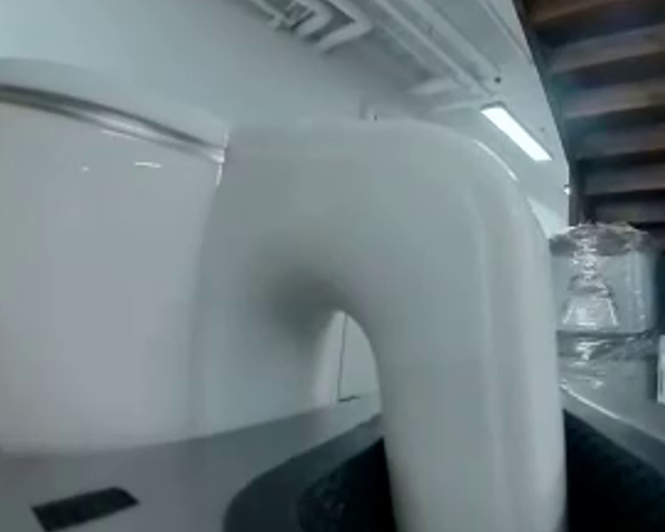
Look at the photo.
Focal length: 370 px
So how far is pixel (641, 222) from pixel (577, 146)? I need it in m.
I'd say 0.68m.

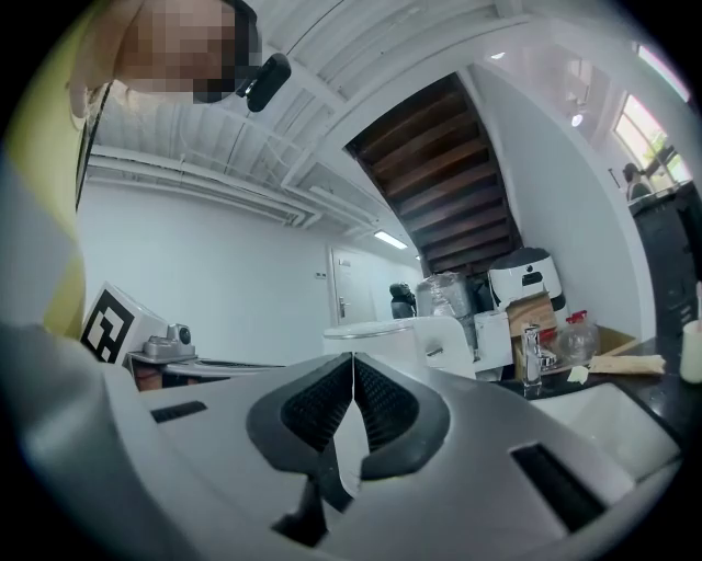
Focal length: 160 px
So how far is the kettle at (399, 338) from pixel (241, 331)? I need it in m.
I'd say 2.12m.

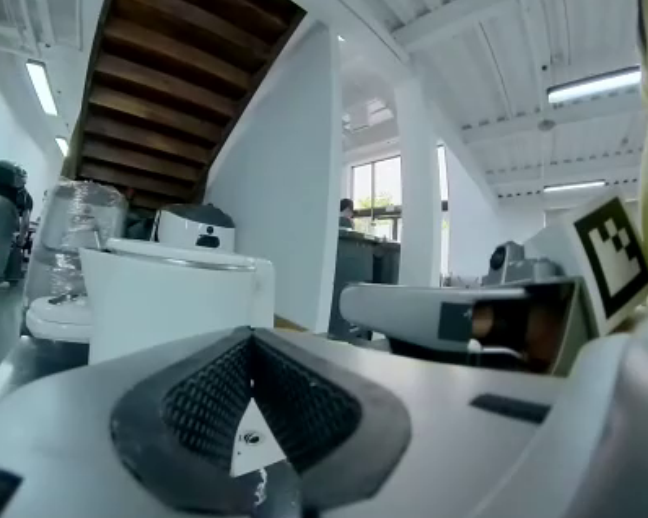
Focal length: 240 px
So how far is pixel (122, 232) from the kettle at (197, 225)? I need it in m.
I'd say 0.50m.

